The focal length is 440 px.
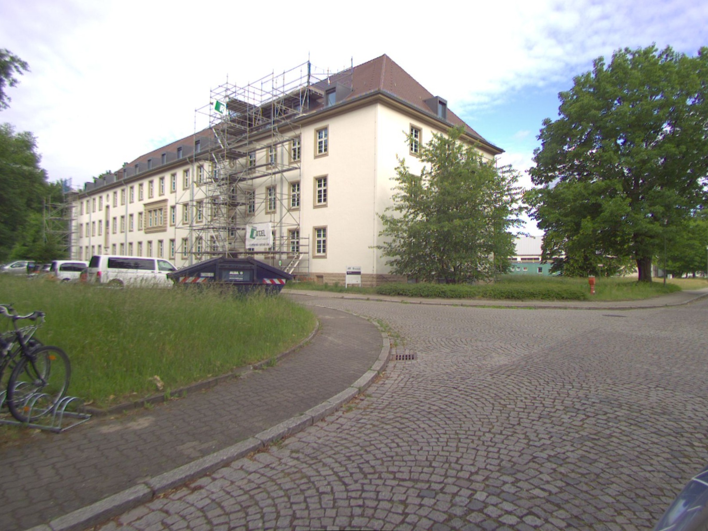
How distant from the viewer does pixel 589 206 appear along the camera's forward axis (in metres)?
34.3

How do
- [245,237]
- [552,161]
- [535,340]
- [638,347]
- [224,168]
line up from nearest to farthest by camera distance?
[638,347] → [535,340] → [245,237] → [552,161] → [224,168]

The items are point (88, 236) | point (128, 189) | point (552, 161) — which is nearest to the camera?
point (552, 161)

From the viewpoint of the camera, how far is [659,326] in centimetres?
1089

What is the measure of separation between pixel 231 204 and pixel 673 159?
3454cm

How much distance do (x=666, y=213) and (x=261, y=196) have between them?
30518mm

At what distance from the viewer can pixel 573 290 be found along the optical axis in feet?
70.0

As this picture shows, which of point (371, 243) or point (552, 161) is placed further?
point (552, 161)

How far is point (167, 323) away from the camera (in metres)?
6.17

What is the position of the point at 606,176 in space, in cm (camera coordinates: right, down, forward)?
(2064, -699, 3589)

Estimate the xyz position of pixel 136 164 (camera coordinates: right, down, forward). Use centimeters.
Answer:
(-2831, -1260, 5680)

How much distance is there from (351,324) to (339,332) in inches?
48.9

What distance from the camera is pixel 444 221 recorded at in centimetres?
2238

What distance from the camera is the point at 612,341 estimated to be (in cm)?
857

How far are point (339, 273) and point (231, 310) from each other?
20478mm

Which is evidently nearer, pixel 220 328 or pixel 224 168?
pixel 220 328

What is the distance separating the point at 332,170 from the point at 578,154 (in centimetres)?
1917

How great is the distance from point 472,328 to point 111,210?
61657 mm

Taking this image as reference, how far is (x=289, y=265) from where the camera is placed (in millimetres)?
33547

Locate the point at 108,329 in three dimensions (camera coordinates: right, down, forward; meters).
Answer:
(-3.35, 0.84, 6.00)

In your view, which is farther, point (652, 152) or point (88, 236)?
point (88, 236)

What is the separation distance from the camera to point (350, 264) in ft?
96.0

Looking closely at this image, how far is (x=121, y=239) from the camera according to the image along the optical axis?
57.3m
